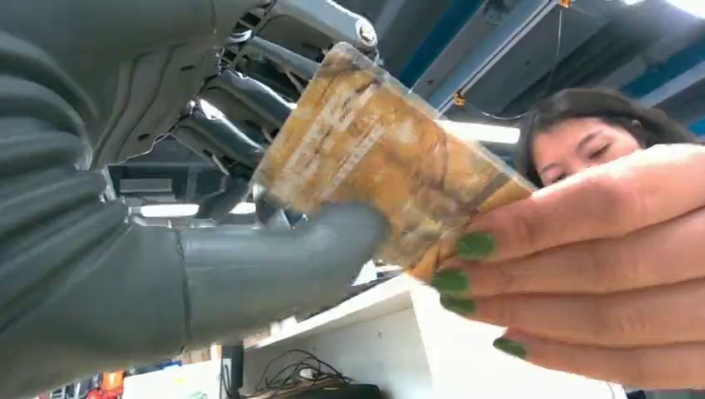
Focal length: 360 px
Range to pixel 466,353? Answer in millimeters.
Approx. 288 mm
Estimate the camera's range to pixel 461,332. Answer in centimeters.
Approx. 29.5 cm
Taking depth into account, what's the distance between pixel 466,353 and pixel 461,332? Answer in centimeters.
Approx. 1.6 cm
